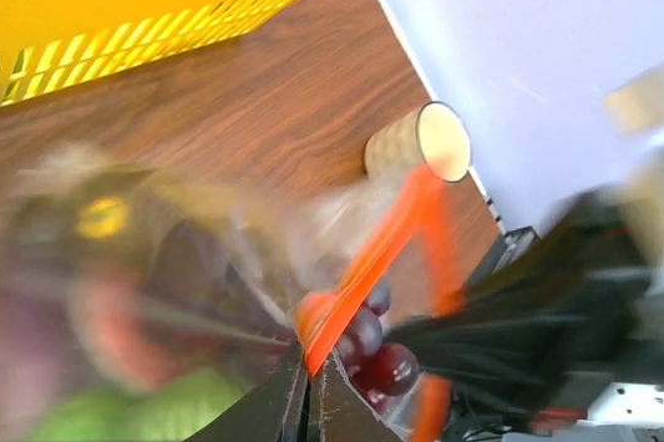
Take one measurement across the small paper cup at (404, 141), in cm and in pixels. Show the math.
Real size ≈ 11.2 cm
Opposite edges: (369, 141), (470, 141)
Size in the image = 470 − 369 = 101 px
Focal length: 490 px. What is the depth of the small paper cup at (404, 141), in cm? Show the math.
Depth = focal length × real size / size in the image = 490 × 11.2 / 101 = 54.3 cm
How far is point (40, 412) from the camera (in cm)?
32.7
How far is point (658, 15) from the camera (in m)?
0.510
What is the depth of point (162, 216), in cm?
40.2
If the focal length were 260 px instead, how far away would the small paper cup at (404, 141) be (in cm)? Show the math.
Depth = focal length × real size / size in the image = 260 × 11.2 / 101 = 28.8 cm
